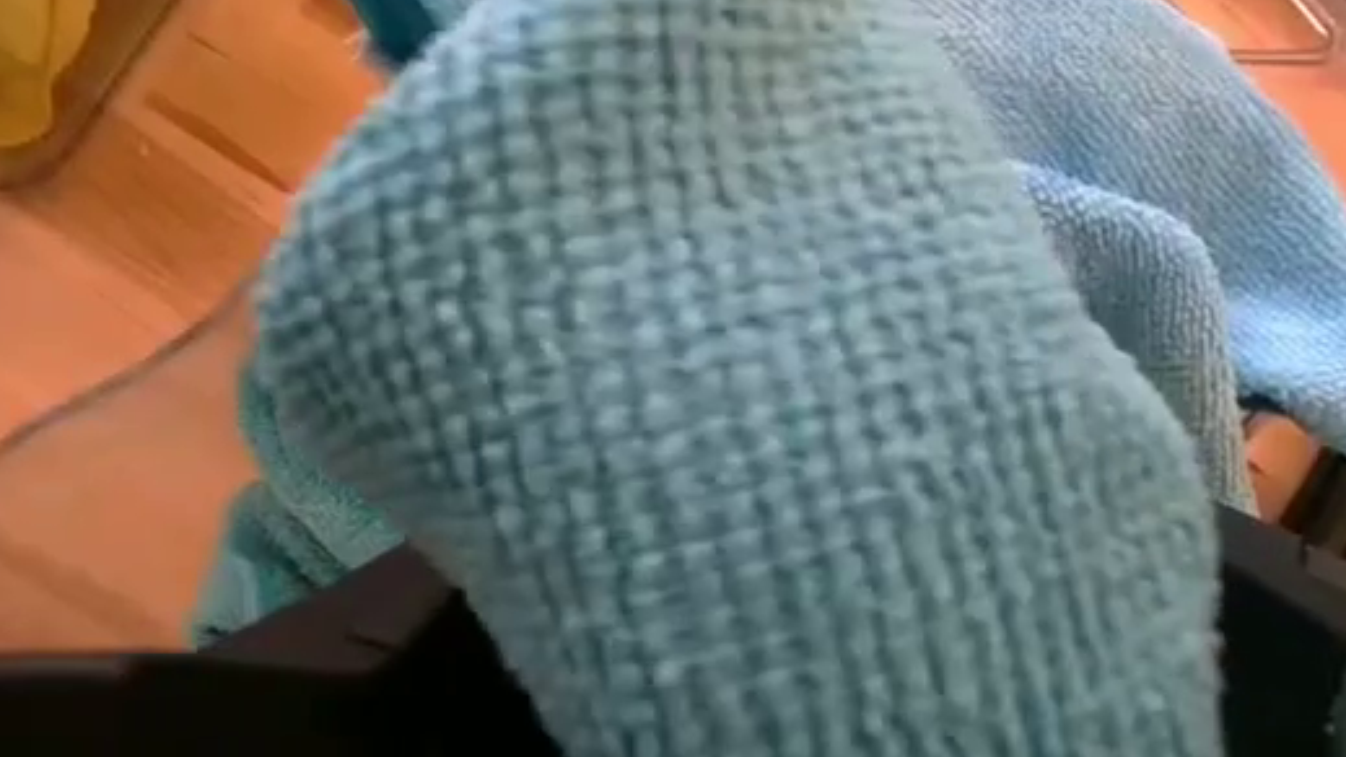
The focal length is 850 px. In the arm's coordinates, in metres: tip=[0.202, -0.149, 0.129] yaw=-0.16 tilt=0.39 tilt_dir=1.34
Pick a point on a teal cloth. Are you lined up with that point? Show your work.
Teal cloth: pixel (763, 436)
Spot straight below the gripper: (830, 479)
Offset right in the picture ≈ -0.011 m
Offset up in the picture ≈ 0.010 m
Picture right, in the arm's axes = (cos(yaw), sin(yaw)) = (cos(-0.16), sin(-0.16)) = (0.987, -0.159)
Picture up, in the arm's axes = (-sin(yaw), cos(yaw)) = (0.159, 0.987)
Move = offset right × picture right + offset up × picture up = -0.011 × (0.987, -0.159) + 0.010 × (0.159, 0.987) = (-0.009, 0.012) m
Target = tip + move = (0.202, -0.149) + (-0.009, 0.012) = (0.193, -0.137) m
Distance to move = √((-0.009)² + 0.012²) = 0.015 m
Lined up (within 0.02 m)? 0.015 < 0.02, so yes
